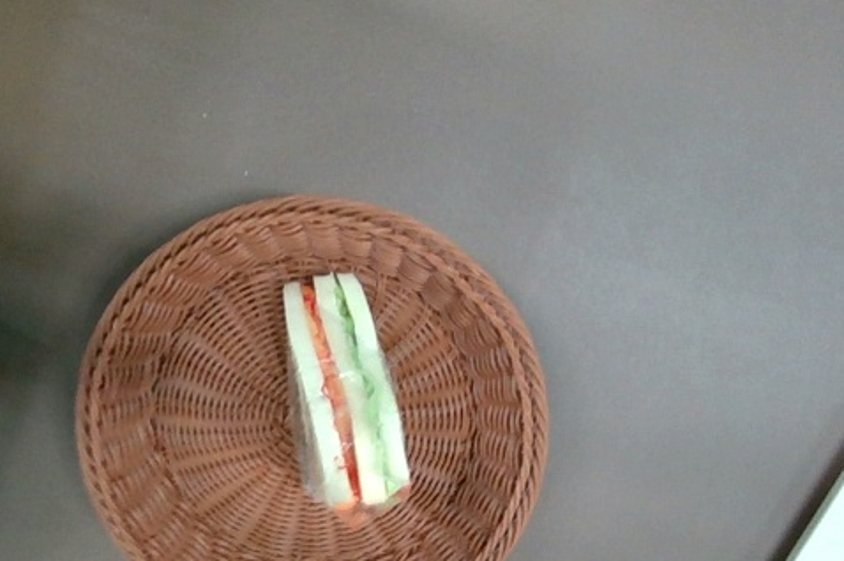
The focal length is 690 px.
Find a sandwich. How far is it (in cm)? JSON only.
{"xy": [355, 466], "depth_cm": 36.2}
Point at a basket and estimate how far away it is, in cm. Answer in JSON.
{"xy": [182, 408], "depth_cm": 47.0}
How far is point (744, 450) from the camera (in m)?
0.476
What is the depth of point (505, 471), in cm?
43.9
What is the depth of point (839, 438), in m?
0.471
